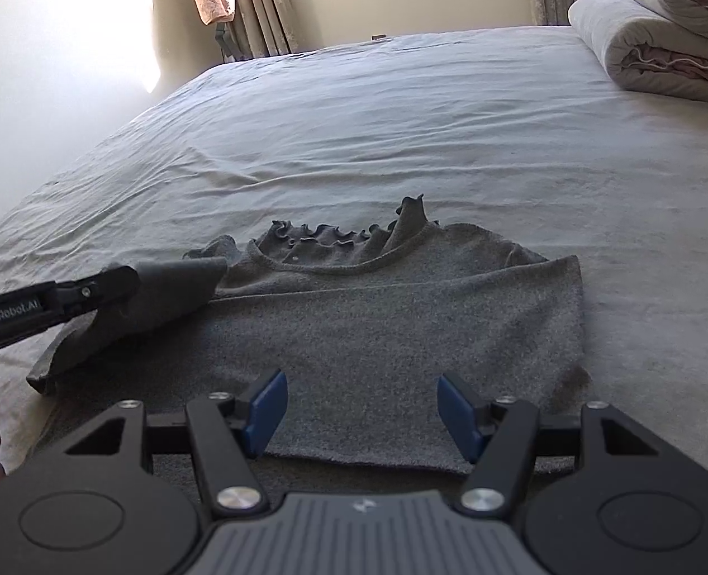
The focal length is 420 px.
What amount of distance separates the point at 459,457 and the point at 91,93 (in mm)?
2189

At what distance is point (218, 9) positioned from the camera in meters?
1.89

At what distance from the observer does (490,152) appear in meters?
0.41

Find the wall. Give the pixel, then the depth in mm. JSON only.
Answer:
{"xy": [123, 3], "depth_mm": 1594}

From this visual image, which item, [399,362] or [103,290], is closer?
[103,290]

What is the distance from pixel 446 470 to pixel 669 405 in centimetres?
12.1

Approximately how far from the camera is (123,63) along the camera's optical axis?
1.71 meters

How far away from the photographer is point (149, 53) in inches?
73.20

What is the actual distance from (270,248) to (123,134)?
104.8 centimetres

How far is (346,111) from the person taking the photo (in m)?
0.63

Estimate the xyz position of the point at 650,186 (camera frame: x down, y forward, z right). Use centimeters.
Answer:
(-9.1, 30.1, 27.1)

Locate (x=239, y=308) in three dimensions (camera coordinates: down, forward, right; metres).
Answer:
(0.015, 0.294, -0.083)

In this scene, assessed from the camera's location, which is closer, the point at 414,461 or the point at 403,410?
the point at 414,461

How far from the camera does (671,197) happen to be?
0.925ft

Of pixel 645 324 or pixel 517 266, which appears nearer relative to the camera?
pixel 645 324

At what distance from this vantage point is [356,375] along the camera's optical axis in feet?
0.75

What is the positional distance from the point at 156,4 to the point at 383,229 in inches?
96.77

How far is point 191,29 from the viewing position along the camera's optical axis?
6.867 ft
